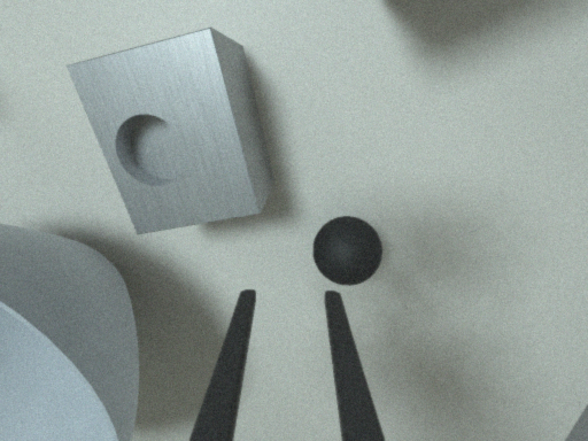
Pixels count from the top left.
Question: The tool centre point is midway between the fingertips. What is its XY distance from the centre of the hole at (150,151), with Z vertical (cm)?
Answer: 7.5 cm

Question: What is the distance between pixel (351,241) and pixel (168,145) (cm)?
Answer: 10.1 cm

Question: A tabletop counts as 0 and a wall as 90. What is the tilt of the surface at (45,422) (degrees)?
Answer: 61 degrees

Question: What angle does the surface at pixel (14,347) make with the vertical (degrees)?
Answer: 35 degrees

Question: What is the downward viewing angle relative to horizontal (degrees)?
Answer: 67 degrees

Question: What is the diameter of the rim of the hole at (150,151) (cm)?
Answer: 3.0 cm

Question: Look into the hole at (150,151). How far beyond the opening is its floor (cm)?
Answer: 1.2 cm

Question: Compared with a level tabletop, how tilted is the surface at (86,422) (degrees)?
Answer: 62 degrees

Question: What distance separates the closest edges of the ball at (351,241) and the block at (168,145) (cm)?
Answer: 3.6 cm

